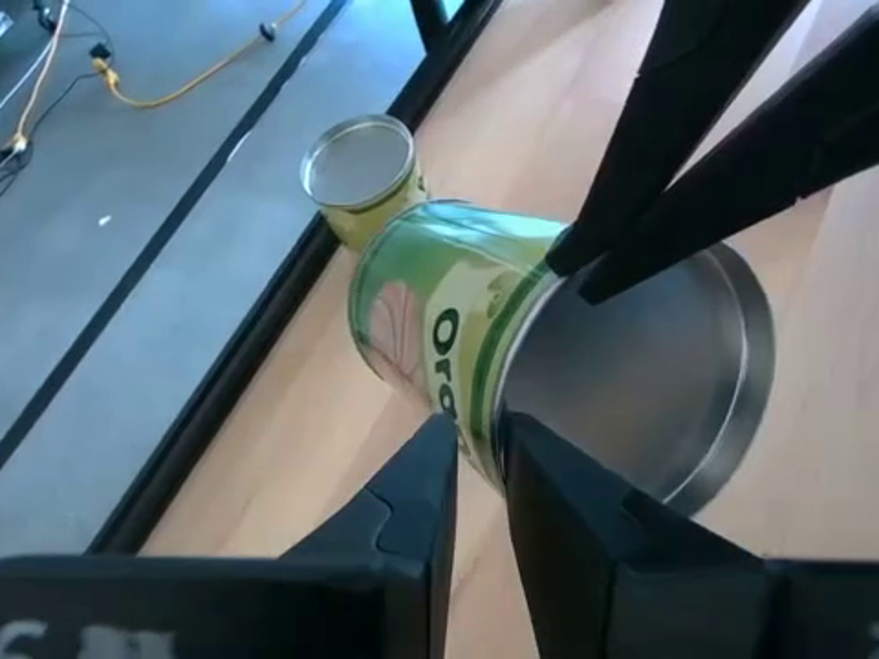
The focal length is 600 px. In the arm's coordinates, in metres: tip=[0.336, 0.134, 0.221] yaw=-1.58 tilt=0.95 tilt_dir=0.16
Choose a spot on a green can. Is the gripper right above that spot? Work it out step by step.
Green can: pixel (453, 286)
Where the gripper would land: (548, 618)
Gap right in the image ≈ -0.001 m
Gap up in the image ≈ 0.033 m
Image right, in the arm's axes = (cos(yaw), sin(yaw)) = (cos(-1.58), sin(-1.58)) = (-0.009, -1.000)
Image up, in the arm's axes = (-sin(yaw), cos(yaw)) = (1.000, -0.009)
Move = gap right · image right + gap up · image up = -0.001 · (-0.009, -1.000) + 0.033 · (1.000, -0.009) = (0.033, 0.001) m
New position = tip + move = (0.336, 0.134) + (0.033, 0.001) = (0.369, 0.135) m
Distance to move = √(0.033² + 0.001²) = 0.033 m
Lined up (within 0.02 m)? 0.033 ≥ 0.02, so no
